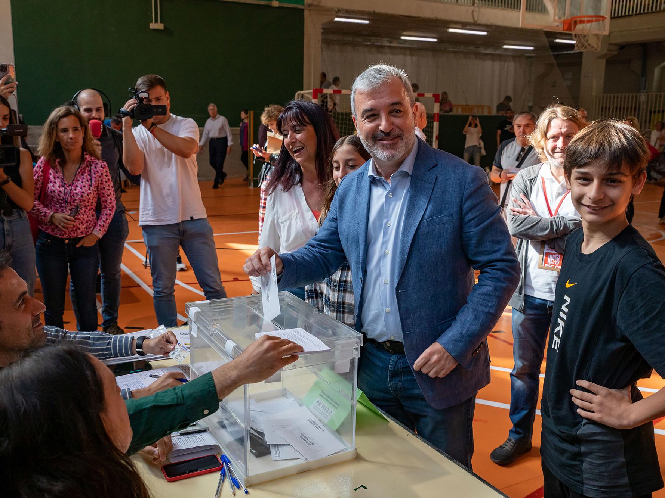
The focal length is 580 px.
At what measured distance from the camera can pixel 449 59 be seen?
21358 millimetres

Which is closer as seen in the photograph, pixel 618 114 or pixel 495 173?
pixel 495 173

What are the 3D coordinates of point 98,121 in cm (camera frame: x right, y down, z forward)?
(-193, -105, 477)

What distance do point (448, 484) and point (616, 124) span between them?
4.04 feet

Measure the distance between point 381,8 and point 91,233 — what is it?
47.6 feet

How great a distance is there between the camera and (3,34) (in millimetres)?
13191

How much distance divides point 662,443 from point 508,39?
19.3 m

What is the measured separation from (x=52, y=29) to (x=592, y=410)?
50.1ft

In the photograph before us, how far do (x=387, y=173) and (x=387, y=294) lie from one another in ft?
1.45

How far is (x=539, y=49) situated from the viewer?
70.7 ft

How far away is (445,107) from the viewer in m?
18.9

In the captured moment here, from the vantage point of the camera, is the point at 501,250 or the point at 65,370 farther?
the point at 501,250

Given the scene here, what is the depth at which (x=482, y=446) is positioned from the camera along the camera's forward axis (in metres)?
3.46

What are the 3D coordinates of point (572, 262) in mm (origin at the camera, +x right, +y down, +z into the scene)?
(783, 44, 1899)

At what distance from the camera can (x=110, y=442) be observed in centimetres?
117

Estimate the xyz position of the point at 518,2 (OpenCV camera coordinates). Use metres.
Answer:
(6.10, -8.10, 19.09)

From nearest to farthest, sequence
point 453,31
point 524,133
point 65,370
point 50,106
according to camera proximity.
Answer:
point 65,370
point 524,133
point 50,106
point 453,31

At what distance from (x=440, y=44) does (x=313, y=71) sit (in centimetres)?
614

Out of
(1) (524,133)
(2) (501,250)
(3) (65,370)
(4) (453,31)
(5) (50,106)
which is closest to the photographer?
(3) (65,370)

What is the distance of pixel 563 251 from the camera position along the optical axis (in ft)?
9.79

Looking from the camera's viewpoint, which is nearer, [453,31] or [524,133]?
[524,133]

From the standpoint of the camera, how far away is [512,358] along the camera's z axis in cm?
480

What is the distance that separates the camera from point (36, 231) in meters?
4.50
